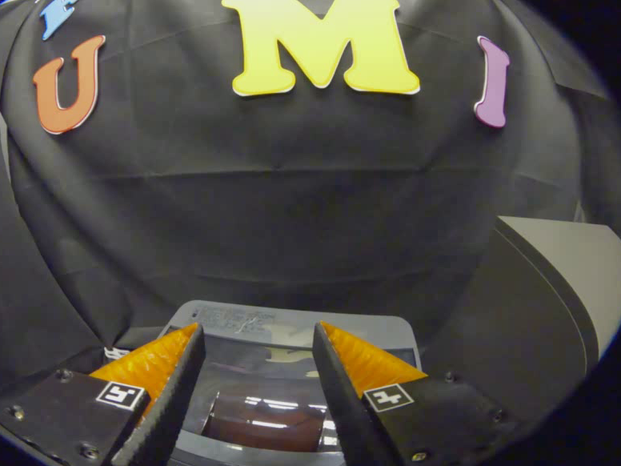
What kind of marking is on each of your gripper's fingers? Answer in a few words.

Black-and-white square markers

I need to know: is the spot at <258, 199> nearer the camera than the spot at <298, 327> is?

No.

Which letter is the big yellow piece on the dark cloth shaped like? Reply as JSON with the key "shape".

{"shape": "M"}

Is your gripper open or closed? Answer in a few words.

It is open

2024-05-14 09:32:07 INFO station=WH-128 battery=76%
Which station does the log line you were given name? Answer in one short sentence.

The log line names station WH-128.

